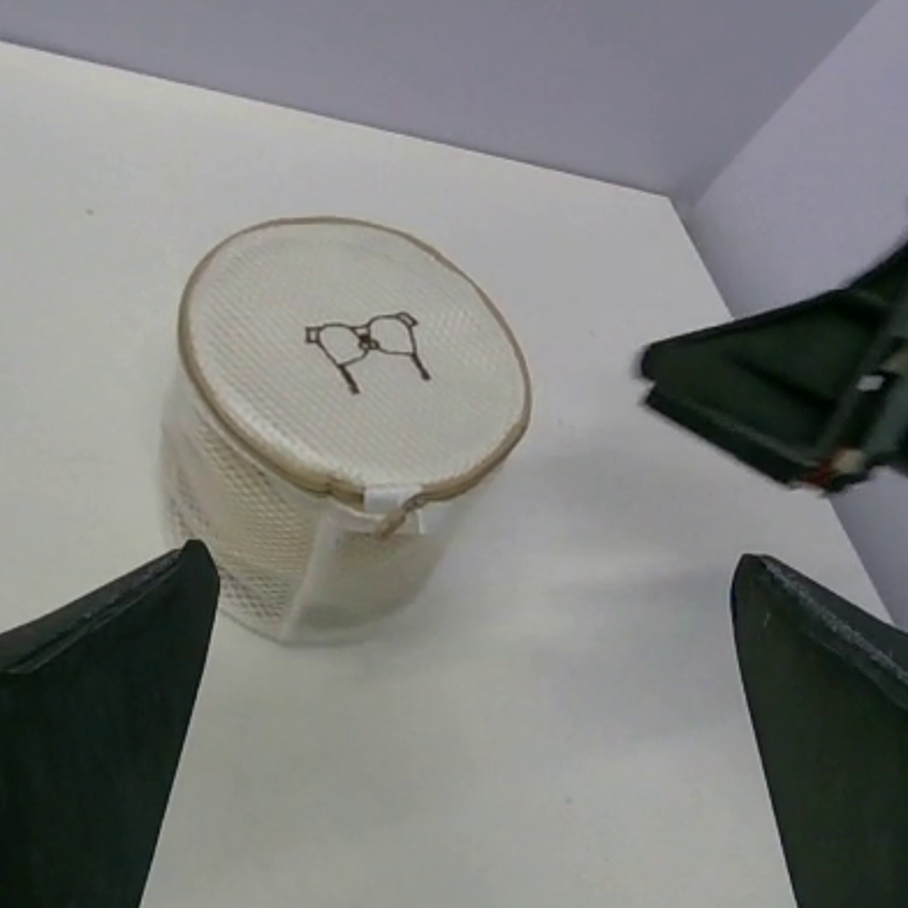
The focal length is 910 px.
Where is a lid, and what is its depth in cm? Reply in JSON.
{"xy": [343, 350], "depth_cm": 40.0}
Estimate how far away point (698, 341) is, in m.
0.347
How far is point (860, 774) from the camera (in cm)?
9.7
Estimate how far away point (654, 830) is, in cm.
54.1
